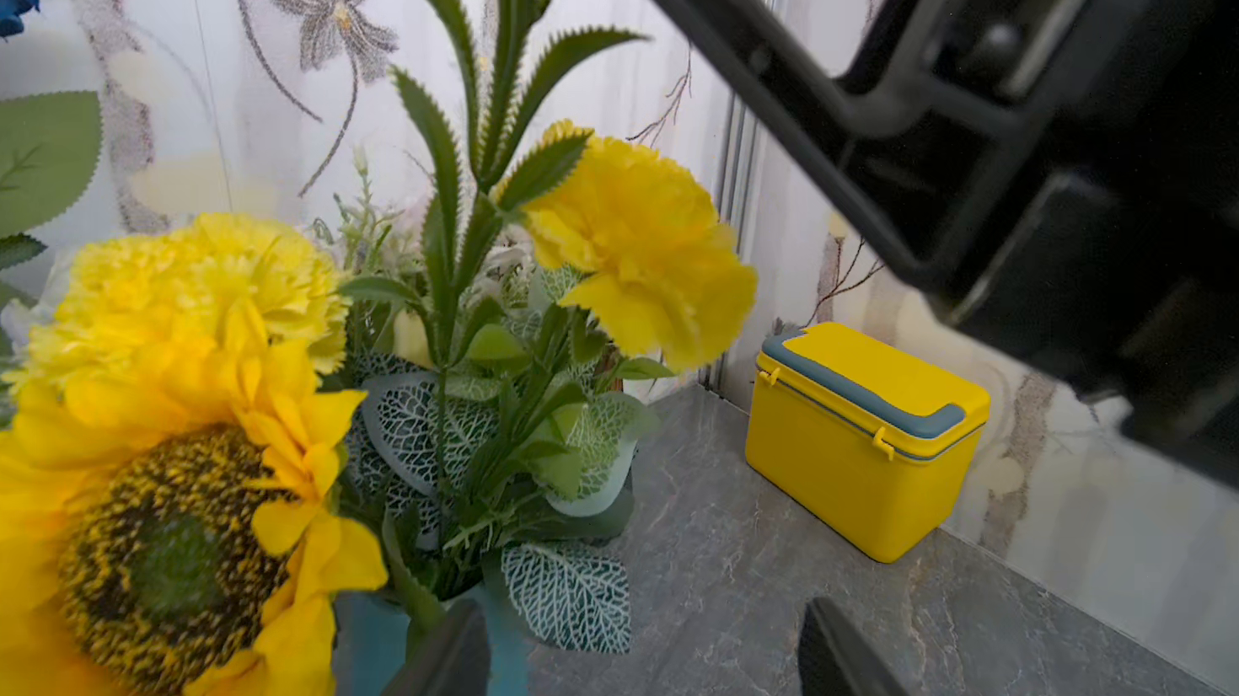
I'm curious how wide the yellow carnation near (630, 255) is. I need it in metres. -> 0.056 m
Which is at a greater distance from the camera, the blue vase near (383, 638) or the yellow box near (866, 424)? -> the yellow box
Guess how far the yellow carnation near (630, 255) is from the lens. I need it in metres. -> 0.136 m
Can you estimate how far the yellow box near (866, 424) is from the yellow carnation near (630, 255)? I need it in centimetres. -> 48.6 cm
